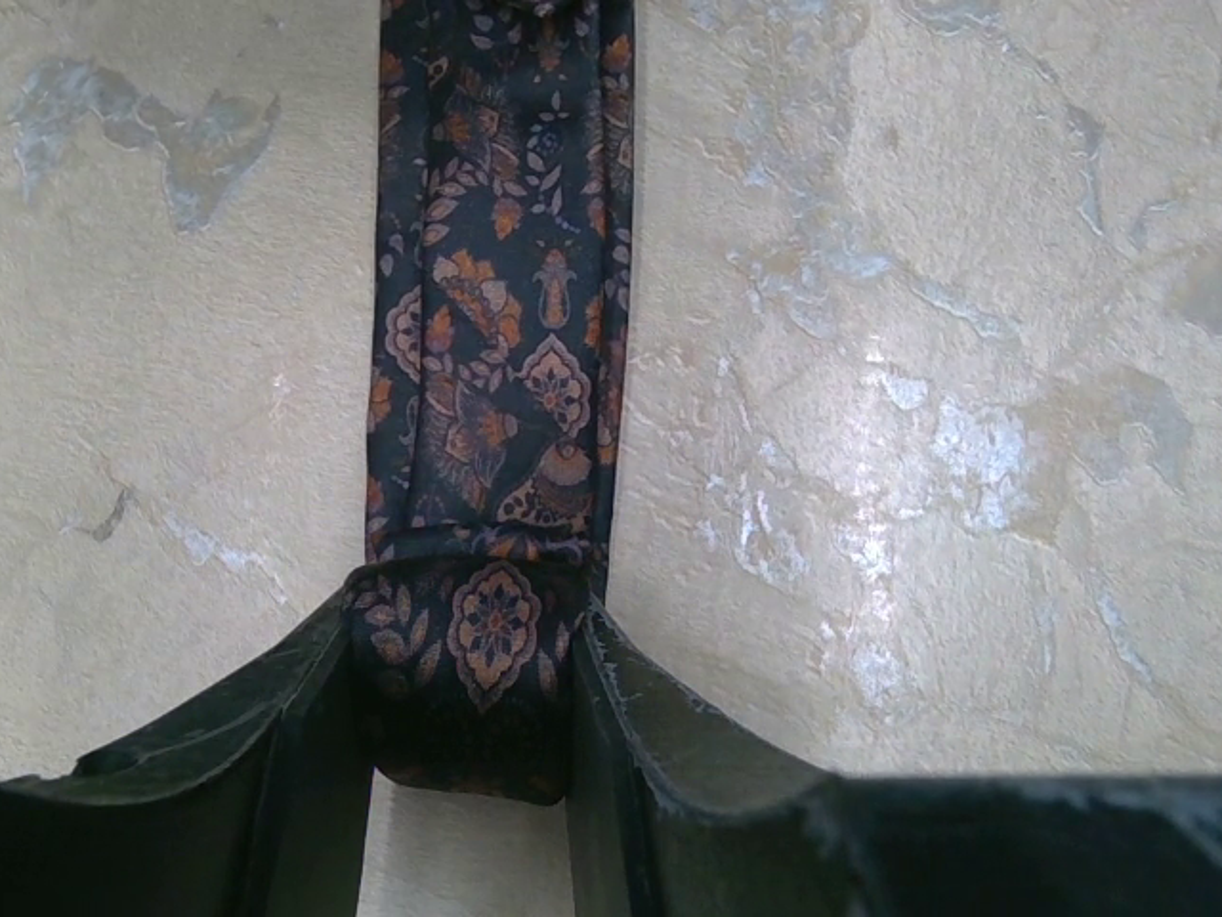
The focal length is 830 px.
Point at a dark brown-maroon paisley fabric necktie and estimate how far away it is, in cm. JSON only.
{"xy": [505, 71], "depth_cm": 16.4}
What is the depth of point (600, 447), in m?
0.158
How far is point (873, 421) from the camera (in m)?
0.157
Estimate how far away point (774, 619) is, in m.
0.155
